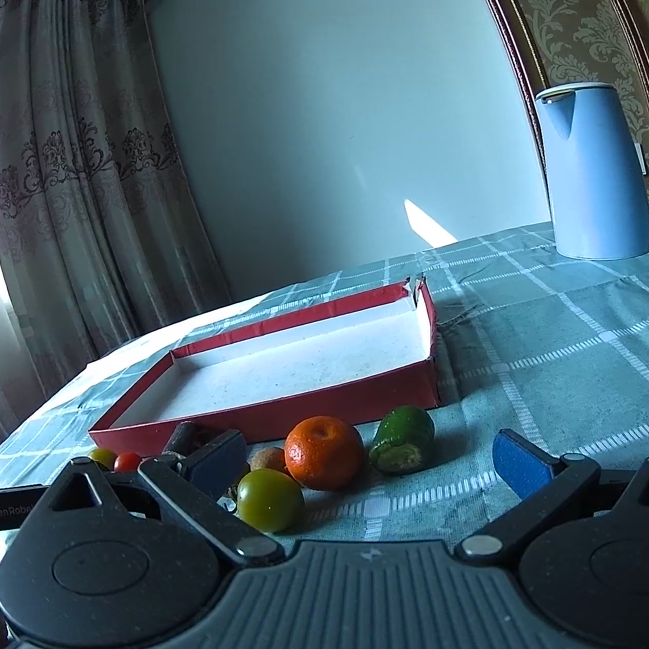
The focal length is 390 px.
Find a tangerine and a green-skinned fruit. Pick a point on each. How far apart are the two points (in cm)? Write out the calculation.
Tangerine: pixel (324, 452), depth ~ 19.0 cm
Green-skinned fruit: pixel (402, 439), depth ~ 18.8 cm
Gap across the image ~ 4.0 cm
Depth gap = 19.0 - 18.8 = 0.2 cm
Straight-line distance = sqrt(gap across the image**2 + depth gap**2) = sqrt(4.0**2 + 0.2**2) = 4.0 cm
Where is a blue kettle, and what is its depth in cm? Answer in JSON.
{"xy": [597, 170], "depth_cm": 36.5}
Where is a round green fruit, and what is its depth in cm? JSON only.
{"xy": [270, 500], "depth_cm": 17.1}
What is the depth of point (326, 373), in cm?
33.5
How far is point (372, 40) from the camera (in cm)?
89.6
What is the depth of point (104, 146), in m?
0.869
